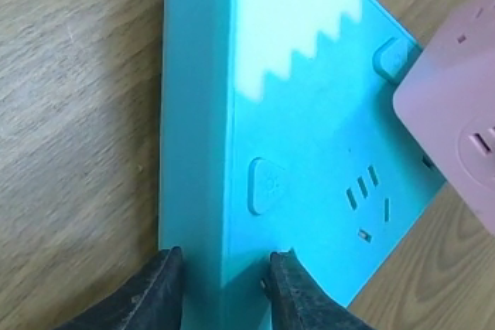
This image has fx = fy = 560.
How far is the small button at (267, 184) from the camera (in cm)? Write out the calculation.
Physical size ~ 1.3 cm
Edge pixels: (266, 212), (268, 161)
Apparent size = sqrt((268 - 266)**2 + (212 - 161)**2) = 51 px
Distance from the camera = focal length * physical size / apparent size = 560 * 1.3 / 51 = 14.3 cm
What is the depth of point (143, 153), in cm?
17.1
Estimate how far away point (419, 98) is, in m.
0.16
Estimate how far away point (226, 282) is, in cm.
14.0
